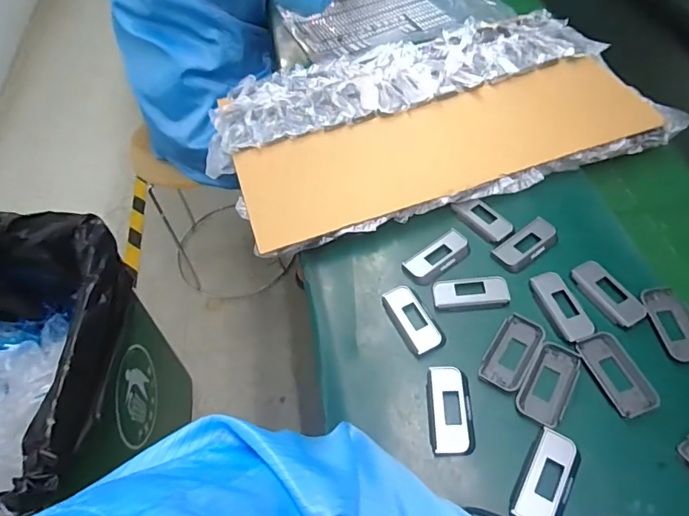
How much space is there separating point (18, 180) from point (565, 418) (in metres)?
1.898

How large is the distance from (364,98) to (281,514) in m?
0.508

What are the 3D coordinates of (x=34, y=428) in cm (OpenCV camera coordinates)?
(-37.7, 20.8, 58.2)

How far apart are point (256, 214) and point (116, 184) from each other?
144.8 cm

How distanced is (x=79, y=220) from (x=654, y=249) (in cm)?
80.8

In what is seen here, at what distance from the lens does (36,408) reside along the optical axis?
1.976 ft

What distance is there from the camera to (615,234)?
515mm

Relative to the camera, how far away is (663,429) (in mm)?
378

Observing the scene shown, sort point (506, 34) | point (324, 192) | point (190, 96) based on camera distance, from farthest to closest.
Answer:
1. point (190, 96)
2. point (506, 34)
3. point (324, 192)

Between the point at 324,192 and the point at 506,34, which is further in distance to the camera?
the point at 506,34

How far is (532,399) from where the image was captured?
40.4cm

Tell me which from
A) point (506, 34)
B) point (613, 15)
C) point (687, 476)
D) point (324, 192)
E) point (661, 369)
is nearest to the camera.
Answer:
point (687, 476)

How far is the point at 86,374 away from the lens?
0.636m

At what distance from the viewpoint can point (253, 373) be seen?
1.213m

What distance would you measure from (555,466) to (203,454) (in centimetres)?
27.1

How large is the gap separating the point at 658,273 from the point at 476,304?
204 millimetres

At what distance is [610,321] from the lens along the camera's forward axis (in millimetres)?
437

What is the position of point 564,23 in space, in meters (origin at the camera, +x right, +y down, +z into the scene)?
(0.324, -0.346, 0.676)

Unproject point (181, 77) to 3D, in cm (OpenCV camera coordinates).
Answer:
(-28.2, -31.3, 82.0)

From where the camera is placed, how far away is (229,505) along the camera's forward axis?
0.254m

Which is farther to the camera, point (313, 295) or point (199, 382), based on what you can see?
point (199, 382)

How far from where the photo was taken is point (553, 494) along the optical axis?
1.166 feet
